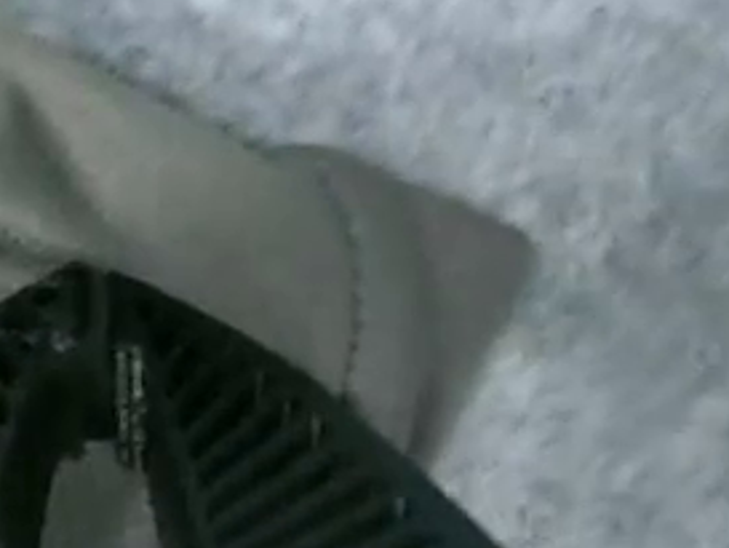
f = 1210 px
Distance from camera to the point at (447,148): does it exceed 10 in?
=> No.
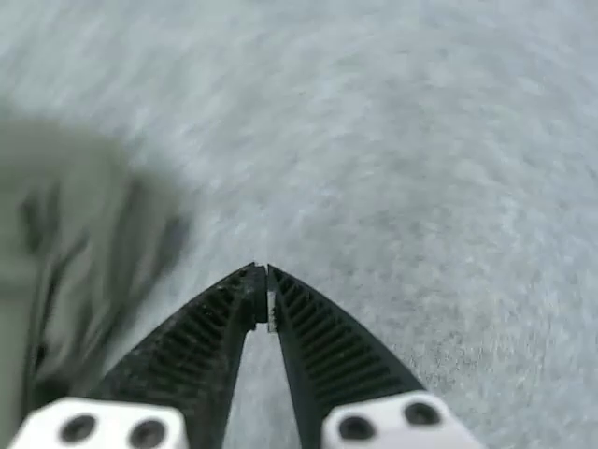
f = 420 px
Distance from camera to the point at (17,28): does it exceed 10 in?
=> No.
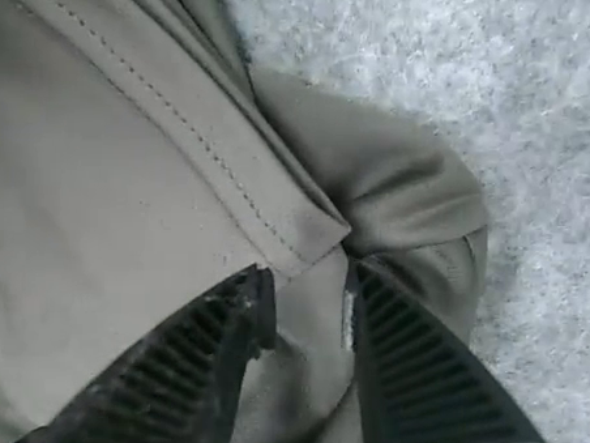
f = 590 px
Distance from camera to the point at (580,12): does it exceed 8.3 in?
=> No.
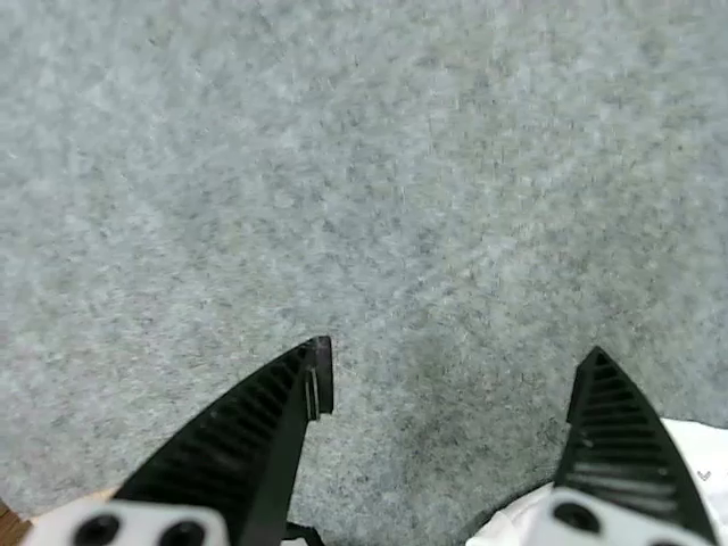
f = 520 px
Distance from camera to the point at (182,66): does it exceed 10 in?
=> No.
